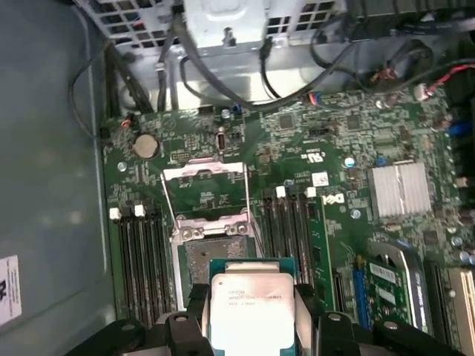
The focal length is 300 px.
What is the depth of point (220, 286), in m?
0.15
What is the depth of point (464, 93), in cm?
23.8
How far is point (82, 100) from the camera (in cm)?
23.6
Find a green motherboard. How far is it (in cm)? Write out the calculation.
Location: (302, 179)
Endpoints: (110, 233), (458, 203)
Span in the image = √((458 - 110)² + (233 - 203)²) = 349 px
Actual span ≈ 29.8 cm
Distance = focal length × actual span / span in the image = 300 × 29.8 / 349 = 25.6 cm
